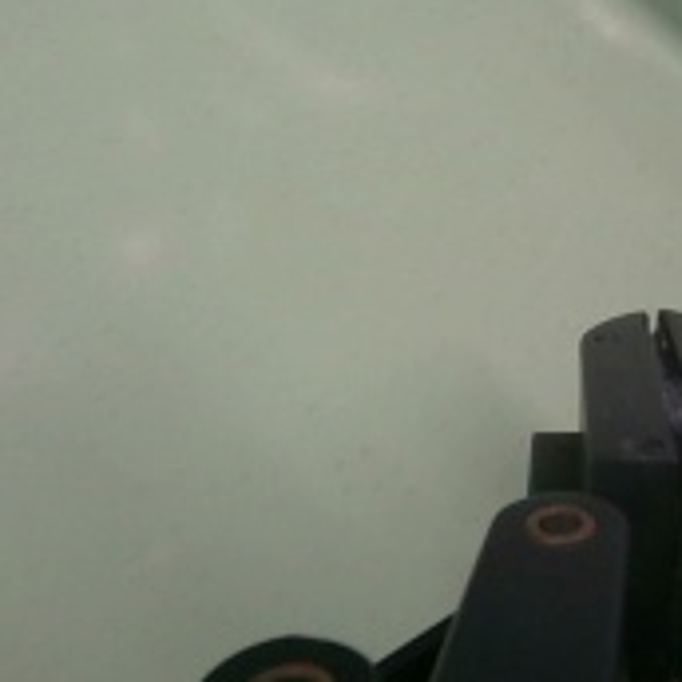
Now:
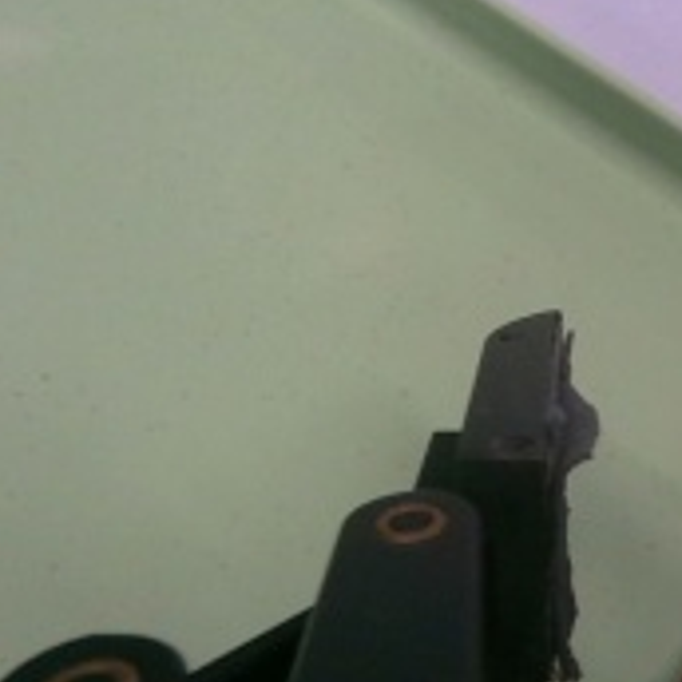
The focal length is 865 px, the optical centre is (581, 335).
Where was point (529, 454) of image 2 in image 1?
on the gripper
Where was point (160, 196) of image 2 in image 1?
[478, 267]
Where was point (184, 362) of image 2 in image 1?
[498, 448]
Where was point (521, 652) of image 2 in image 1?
on the gripper
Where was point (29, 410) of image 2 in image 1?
[349, 477]
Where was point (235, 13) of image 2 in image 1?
[556, 76]
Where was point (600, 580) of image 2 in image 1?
out of view
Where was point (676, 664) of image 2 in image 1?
out of view
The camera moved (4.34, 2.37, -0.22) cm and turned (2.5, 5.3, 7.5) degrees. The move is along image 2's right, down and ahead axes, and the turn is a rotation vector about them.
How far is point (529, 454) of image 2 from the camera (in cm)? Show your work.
In image 1: it moves with the camera, so can't triangulate
Depth ≈ 7.6 cm
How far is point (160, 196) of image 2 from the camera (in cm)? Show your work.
In image 1: (478, 267)
Lens distortion: small
Corrected for the turn = (478, 267) rotated by (-2.5, -5.3, -7.5) degrees = (391, 323)
Shift in x = 391 - 160 = 231 px
Pixels from centre = 391 - 581 = -190 px
Depth = (focal length × move right - pixels from centre × move ahead) / shift = (865 × 4.34 - (-190) × (-0.22)) / 231 = (3754.1 - 41.8) / 231 = 3712.3 / 231 = 16.1 cm
